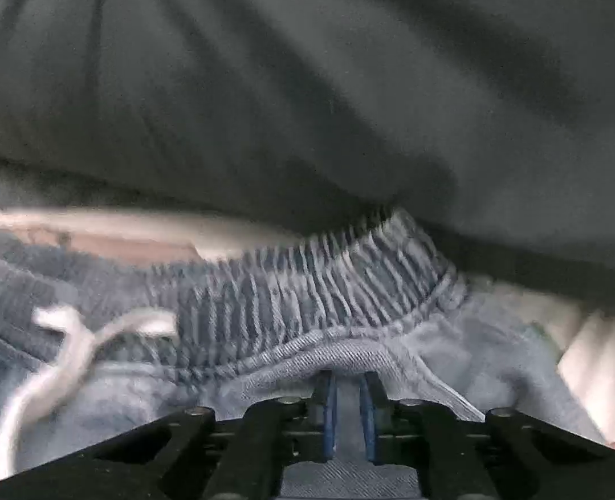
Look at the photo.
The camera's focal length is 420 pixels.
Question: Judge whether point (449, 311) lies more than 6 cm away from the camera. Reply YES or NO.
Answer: YES.

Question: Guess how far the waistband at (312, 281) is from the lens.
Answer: 15.7 cm.

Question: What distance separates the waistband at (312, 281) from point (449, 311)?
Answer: 5.3 cm.

